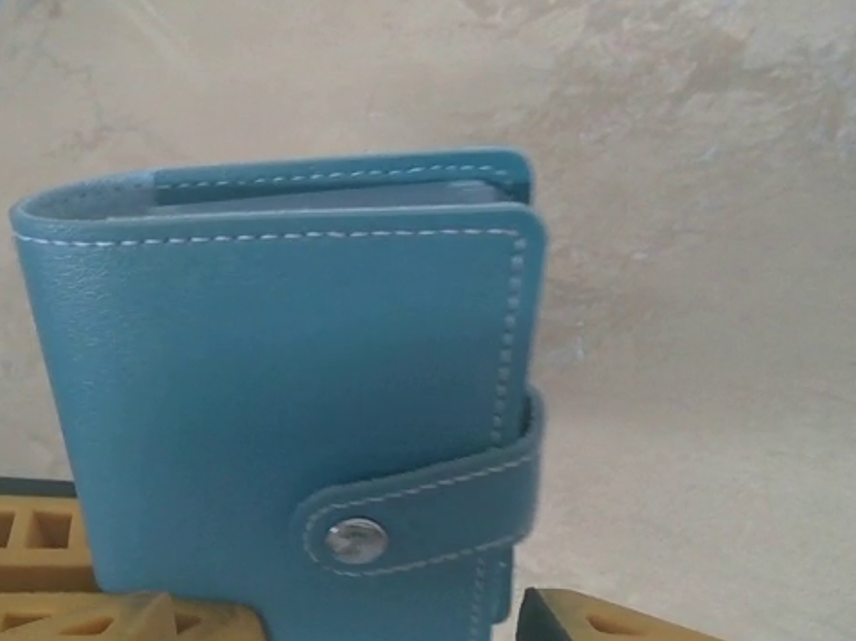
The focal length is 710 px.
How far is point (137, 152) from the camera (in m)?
0.474
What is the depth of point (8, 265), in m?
0.504
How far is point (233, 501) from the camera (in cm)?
11.4
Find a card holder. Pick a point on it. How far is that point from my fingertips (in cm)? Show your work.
Where the fingertips would meet: pixel (350, 624), depth ≈ 9.4 cm
Card holder: pixel (287, 344), depth ≈ 10.0 cm
Forward = object depth - fingertip depth = 10.0 - 9.4 = 0.6 cm
Right of the fingertips ≈ -0.9 cm
Down from the fingertips ≈ -3.7 cm
Distance = sqrt(forward^2 + right^2 + down^2) = sqrt(0.6^2 + (-0.9)^2 + (-3.7)^2) = 3.9 cm
